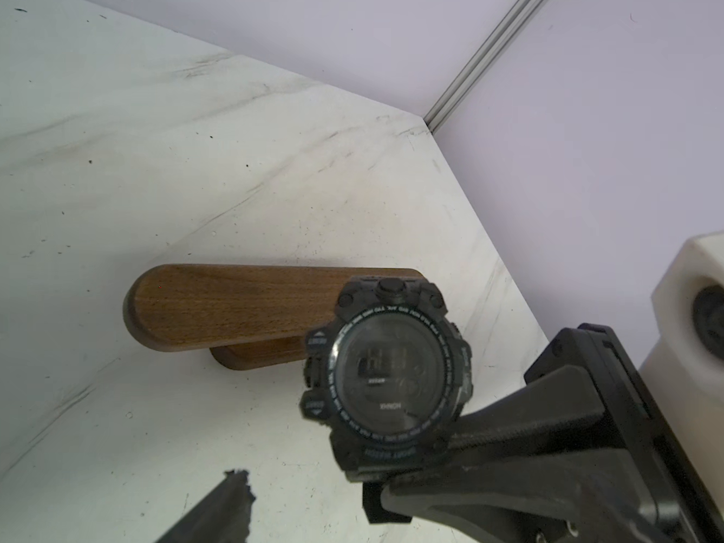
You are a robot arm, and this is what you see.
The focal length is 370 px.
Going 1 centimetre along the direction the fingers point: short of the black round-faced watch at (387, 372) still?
yes
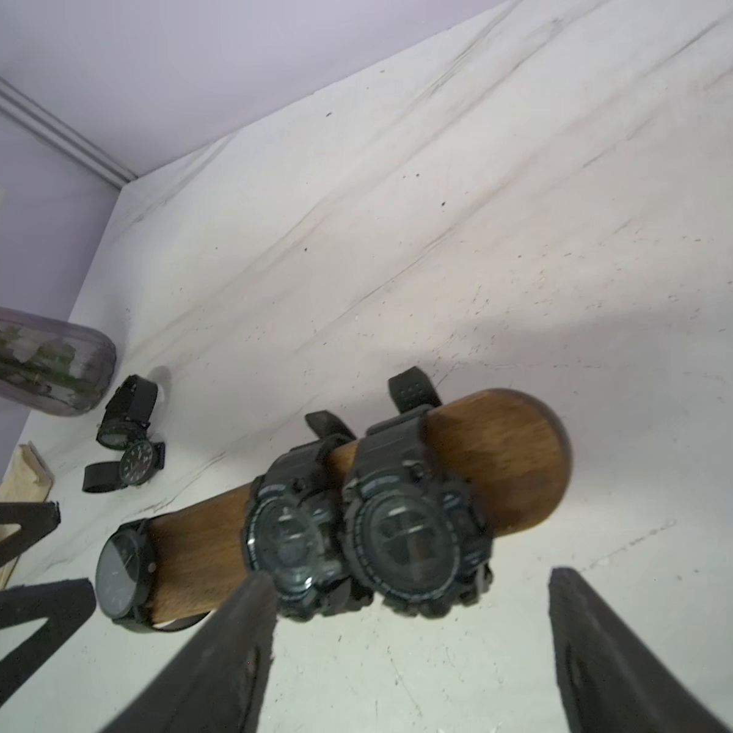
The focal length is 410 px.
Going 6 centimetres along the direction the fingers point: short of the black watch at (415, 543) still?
no
